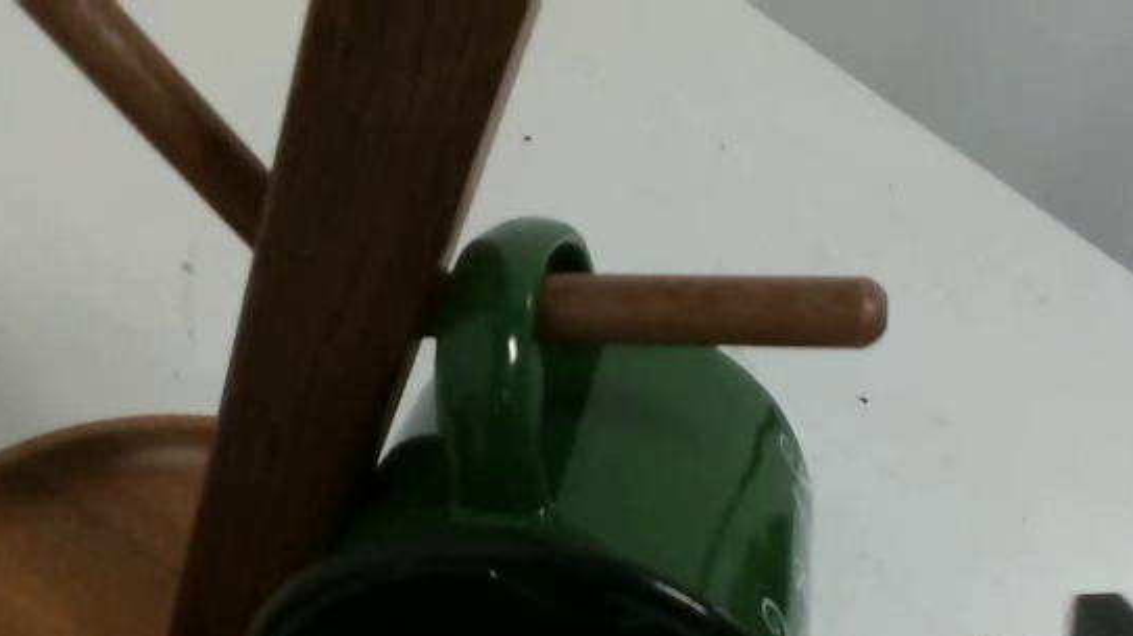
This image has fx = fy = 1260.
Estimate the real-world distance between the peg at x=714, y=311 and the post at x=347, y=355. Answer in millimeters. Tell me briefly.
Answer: Approximately 50 millimetres.
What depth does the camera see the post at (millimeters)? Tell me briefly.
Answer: Close to 170 millimetres.
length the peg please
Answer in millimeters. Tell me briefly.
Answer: 45 millimetres or so.
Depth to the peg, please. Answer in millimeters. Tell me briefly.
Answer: The peg sits about 161 millimetres away.
